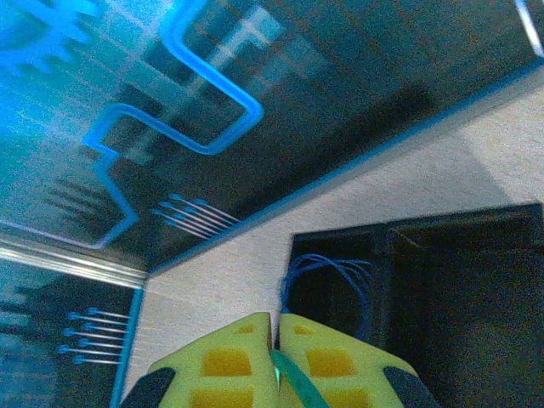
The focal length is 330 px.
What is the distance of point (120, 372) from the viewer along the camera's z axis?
0.788 meters

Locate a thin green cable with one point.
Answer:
(293,382)

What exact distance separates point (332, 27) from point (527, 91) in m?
0.211

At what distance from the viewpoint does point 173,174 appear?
537 mm

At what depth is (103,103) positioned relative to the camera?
41.6 centimetres

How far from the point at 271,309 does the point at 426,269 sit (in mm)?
236

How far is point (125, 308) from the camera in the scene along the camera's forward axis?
2.847 ft

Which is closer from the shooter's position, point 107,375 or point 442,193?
point 442,193

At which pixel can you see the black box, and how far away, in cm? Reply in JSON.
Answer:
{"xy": [459, 280], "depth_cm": 31.2}

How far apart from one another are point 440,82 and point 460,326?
0.865 feet

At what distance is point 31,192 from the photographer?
589 millimetres

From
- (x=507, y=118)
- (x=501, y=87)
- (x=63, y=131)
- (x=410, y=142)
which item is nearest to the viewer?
(x=507, y=118)

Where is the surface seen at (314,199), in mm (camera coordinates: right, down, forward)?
(64, -12, 509)

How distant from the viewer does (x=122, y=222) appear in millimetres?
678

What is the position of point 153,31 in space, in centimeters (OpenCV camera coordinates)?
(-12.2, -17.9, 33.6)

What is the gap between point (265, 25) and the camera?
0.327 m

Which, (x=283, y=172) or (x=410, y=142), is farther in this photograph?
(x=283, y=172)

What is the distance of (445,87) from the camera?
0.382 m

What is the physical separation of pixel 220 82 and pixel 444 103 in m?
0.270
